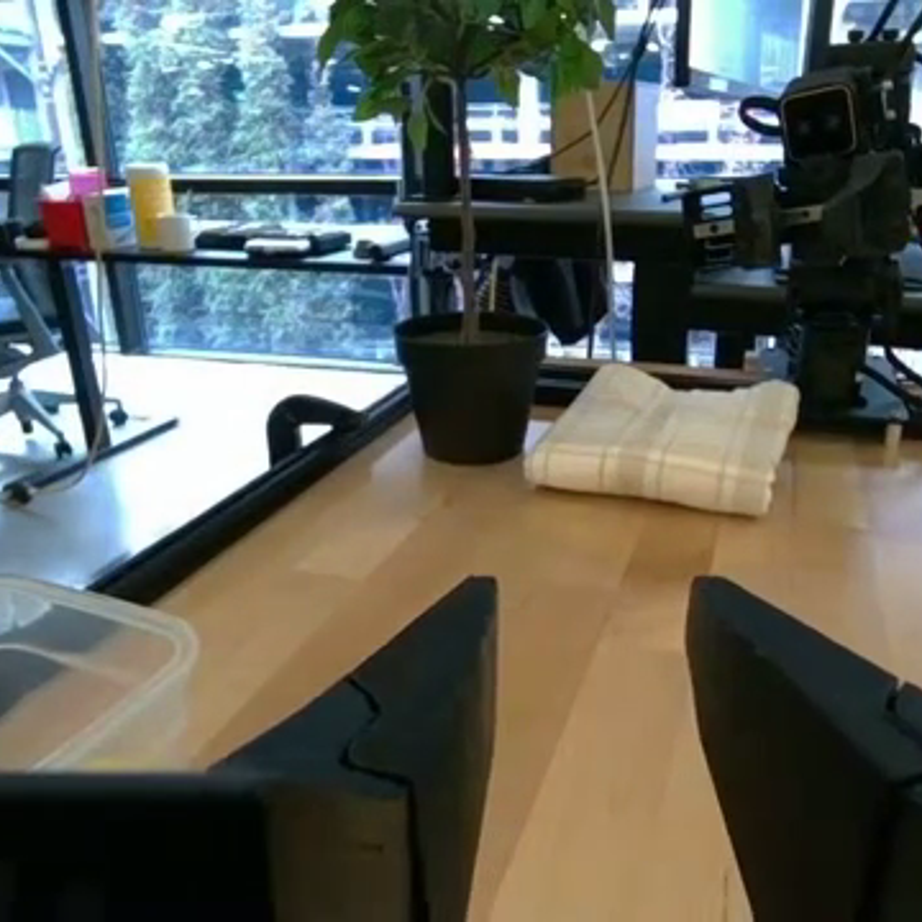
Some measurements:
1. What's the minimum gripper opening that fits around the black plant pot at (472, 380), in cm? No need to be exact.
9 cm.
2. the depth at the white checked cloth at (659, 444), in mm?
570 mm.
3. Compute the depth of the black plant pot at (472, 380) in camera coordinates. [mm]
608 mm.
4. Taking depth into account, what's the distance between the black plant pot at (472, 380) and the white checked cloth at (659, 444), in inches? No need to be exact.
6 in.
